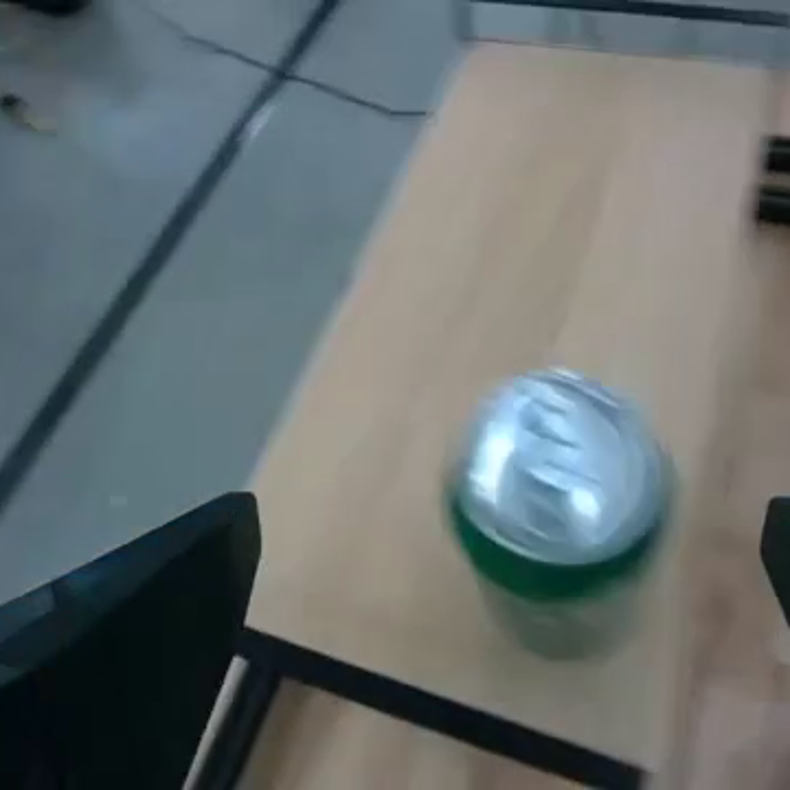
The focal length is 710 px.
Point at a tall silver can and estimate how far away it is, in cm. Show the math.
Location: (562, 472)
Endpoints: (452, 478), (654, 545)
Apparent span = √((654 - 452)² + (545 - 478)²) = 213 px
Actual span ≈ 5.6 cm
Depth = focal length × actual span / apparent span = 710 × 5.6 / 213 = 18.7 cm
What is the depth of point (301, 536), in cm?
31.7
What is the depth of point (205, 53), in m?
2.17
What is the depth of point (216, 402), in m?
1.57
